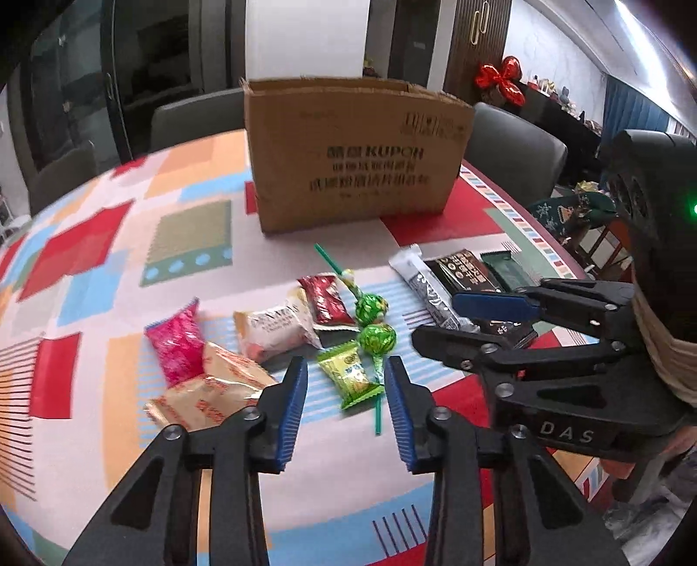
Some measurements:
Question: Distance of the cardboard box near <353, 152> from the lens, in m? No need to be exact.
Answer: Roughly 0.22 meters

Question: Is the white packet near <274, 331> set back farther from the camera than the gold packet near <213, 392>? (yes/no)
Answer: Yes

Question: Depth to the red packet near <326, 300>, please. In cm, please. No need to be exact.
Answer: Roughly 20 centimeters

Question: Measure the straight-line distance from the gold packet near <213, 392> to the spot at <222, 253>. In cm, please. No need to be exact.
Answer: Roughly 16 centimeters

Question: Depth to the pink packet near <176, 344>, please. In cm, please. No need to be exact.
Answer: Roughly 16 centimeters

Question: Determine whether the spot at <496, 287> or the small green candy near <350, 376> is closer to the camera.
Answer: The small green candy near <350, 376>

